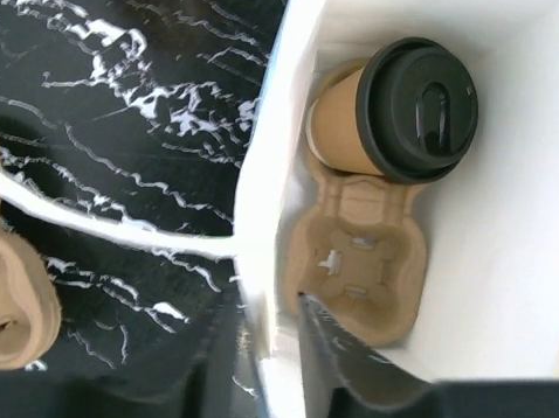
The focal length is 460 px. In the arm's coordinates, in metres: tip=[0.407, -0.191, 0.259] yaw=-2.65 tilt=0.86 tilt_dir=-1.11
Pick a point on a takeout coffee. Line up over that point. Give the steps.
Takeout coffee: at (395, 111)
Going straight down, the gripper lands at: (268, 301)
Offset right in the image ≈ 0.075 m
Offset up in the image ≈ 0.095 m
Image right, in the arm's axes = (cos(yaw), sin(yaw)) = (cos(-2.65), sin(-2.65)) = (-0.882, -0.472)
Image up, in the arm's axes = (-sin(yaw), cos(yaw)) = (0.472, -0.882)
Move = offset right × image right + offset up × image up = 0.075 × (-0.882, -0.472) + 0.095 × (0.472, -0.882) = (-0.021, -0.119) m
Target = tip + move = (0.407, -0.191) + (-0.021, -0.119) = (0.386, -0.310) m
Distance to move = √((-0.021)² + (-0.119)²) = 0.121 m
Lined up already (within 0.02 m)? 0.121 ≥ 0.02, so no
